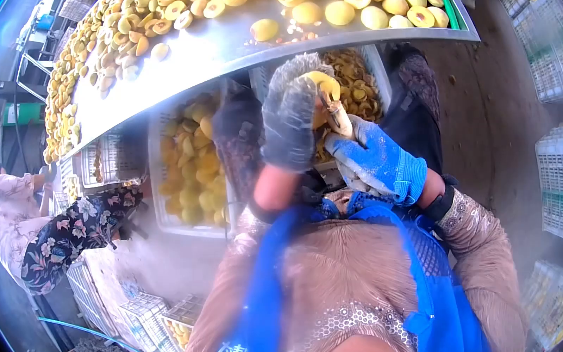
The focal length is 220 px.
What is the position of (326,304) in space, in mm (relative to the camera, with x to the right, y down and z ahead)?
(43, 129, 186)

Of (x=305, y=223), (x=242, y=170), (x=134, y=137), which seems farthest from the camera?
(x=134, y=137)

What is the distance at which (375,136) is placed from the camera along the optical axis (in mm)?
217

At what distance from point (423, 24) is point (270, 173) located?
1.455 ft

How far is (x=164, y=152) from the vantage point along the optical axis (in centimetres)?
73.8

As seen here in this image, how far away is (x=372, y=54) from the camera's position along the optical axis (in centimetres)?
50.6

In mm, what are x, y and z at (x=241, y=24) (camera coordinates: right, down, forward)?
(-105, -376, 438)

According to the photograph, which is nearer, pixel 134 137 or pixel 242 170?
pixel 242 170

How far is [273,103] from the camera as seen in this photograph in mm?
214

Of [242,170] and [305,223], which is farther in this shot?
[242,170]

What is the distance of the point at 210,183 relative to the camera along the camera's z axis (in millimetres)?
650

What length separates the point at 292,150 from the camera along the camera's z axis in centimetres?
21.7

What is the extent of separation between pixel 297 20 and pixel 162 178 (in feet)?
2.28

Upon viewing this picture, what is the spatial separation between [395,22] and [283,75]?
0.34 metres

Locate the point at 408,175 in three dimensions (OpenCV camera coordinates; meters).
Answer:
(0.139, 0.001, 0.208)

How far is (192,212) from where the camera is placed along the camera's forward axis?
731 mm

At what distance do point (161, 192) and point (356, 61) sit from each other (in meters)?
0.82

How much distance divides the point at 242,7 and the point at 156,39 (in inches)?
12.22

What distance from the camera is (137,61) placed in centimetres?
51.9

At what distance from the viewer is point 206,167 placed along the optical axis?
64.6 cm

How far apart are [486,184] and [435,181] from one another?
748mm

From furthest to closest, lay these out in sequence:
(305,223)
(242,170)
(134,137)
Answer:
(134,137) > (242,170) > (305,223)
